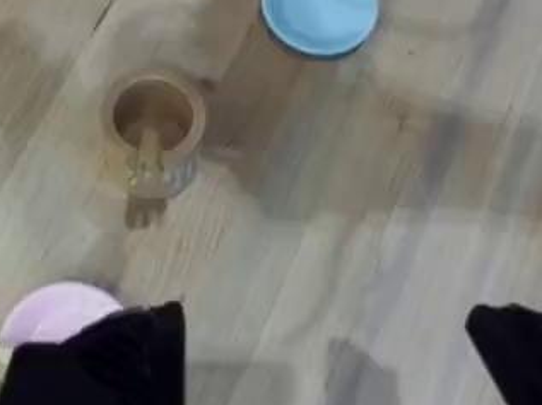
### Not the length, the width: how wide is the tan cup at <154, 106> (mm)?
roughly 53 mm

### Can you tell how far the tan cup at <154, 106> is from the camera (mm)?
roughly 363 mm

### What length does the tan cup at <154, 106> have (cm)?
roughly 7.5 cm

